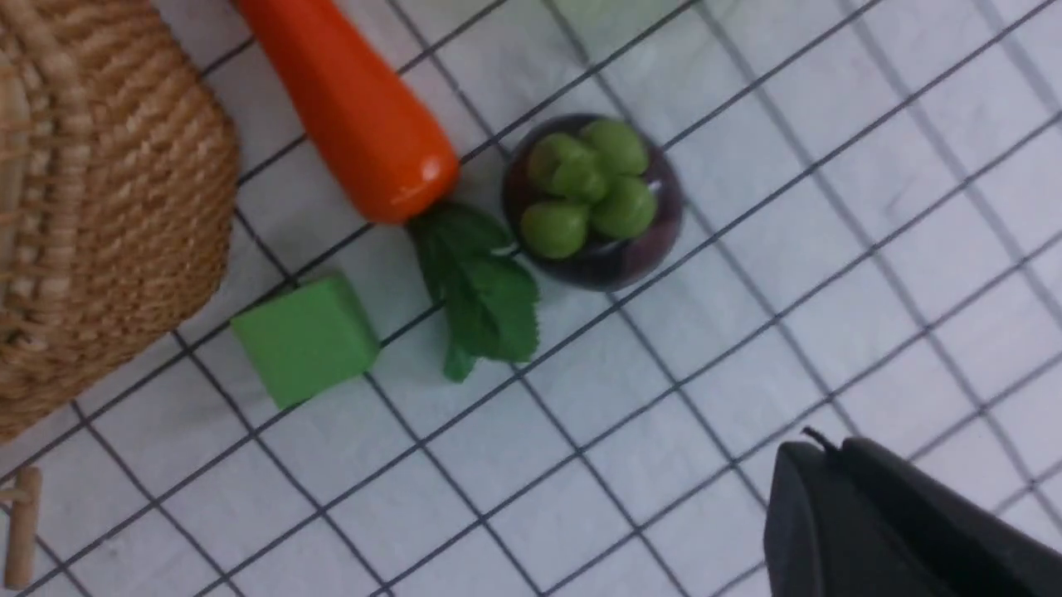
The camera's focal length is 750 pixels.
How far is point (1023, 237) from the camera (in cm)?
30.2
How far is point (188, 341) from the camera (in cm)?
28.6
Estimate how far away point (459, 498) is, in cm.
29.7
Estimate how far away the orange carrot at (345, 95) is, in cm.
26.5
